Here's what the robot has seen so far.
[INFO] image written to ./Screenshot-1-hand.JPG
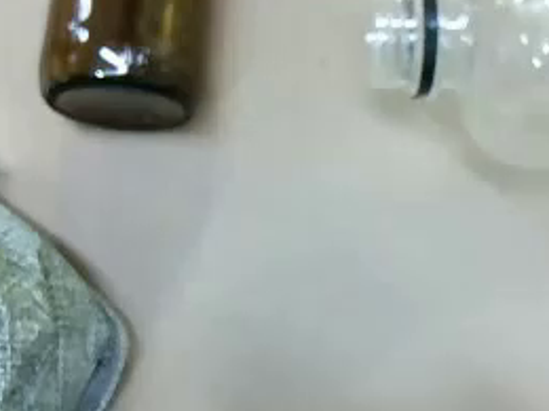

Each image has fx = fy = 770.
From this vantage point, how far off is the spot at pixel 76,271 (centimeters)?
25.2 cm

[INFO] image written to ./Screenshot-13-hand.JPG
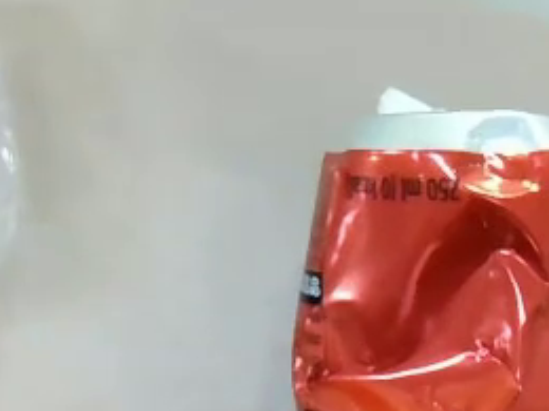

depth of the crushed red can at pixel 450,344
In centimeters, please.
11.8 cm

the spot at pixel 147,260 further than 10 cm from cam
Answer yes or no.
Yes

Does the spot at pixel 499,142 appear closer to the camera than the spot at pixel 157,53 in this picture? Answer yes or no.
Yes

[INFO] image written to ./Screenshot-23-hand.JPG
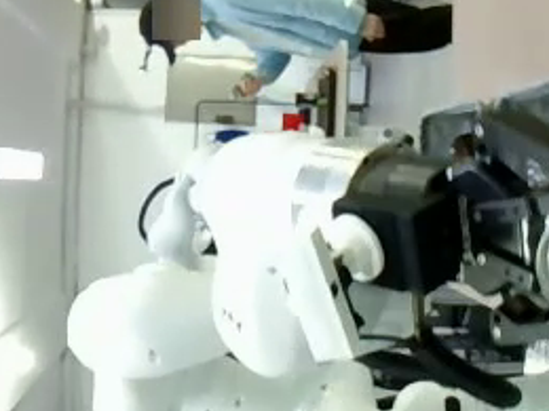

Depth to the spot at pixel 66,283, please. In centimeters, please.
600.4 cm

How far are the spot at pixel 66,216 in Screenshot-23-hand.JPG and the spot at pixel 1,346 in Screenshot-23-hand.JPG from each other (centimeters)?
199.7 cm

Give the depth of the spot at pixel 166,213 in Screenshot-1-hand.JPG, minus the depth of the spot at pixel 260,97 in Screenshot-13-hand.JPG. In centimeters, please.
8.0 cm

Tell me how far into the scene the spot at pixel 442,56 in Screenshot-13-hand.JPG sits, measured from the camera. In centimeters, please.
16.7 cm

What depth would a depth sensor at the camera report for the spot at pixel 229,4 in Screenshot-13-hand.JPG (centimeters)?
18.0 cm

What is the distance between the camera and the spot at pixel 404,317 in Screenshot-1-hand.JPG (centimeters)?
24.5 cm

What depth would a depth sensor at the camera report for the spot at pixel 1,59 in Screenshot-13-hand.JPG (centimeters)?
19.1 cm

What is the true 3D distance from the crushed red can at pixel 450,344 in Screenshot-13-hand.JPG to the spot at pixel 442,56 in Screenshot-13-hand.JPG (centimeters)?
7.5 cm

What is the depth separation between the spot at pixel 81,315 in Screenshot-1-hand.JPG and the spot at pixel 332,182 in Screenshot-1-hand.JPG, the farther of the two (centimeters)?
3.8 cm

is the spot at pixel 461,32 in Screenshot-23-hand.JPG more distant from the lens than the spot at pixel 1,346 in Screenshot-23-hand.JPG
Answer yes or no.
No

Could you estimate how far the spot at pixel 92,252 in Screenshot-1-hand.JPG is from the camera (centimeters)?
25.3 cm

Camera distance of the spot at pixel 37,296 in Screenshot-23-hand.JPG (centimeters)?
519.9 cm

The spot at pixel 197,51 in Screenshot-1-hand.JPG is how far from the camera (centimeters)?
23.7 cm

